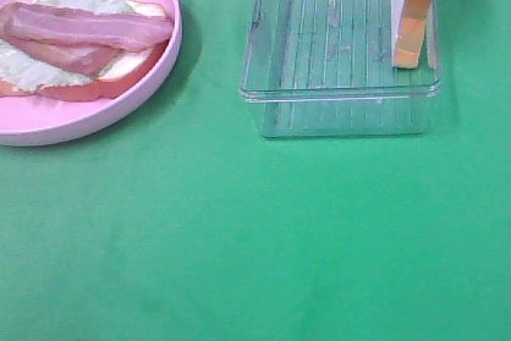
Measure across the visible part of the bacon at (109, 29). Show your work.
Real size ≈ 12.7 cm
Edge pixels: (8, 20), (169, 35)
Apparent size = sqrt((169 - 8)^2 + (35 - 20)^2) = 162 px
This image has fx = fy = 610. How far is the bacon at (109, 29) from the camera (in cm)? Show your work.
Depth = focal length * real size / apparent size = 610 * 12.7 / 162 = 47.8 cm
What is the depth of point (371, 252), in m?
0.37
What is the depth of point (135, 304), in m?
0.37
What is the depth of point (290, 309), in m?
0.35
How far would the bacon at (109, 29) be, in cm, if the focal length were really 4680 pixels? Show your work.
Depth = focal length * real size / apparent size = 4680 * 12.7 / 162 = 366.9 cm
